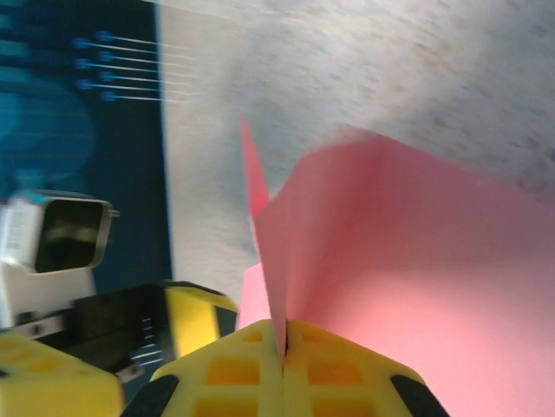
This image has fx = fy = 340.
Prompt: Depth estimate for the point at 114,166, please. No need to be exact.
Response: approximately 65 cm

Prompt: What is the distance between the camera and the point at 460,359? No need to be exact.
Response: approximately 14 cm

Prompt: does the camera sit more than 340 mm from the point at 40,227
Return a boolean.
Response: false

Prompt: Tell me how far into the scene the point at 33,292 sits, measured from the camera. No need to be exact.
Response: approximately 19 cm

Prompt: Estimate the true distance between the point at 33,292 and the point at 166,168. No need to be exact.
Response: approximately 49 cm

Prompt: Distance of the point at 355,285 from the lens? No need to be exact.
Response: approximately 18 cm

